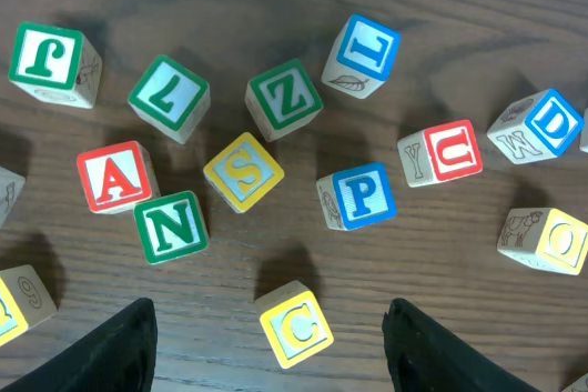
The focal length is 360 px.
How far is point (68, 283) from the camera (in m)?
0.193
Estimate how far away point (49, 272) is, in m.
0.192
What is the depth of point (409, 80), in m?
0.231
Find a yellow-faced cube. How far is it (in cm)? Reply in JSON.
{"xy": [293, 321], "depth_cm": 17.8}
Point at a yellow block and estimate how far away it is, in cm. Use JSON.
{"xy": [244, 171], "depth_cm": 18.0}
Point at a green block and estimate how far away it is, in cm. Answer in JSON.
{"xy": [168, 215], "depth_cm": 17.3}
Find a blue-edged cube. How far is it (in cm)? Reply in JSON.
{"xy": [355, 190], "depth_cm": 18.8}
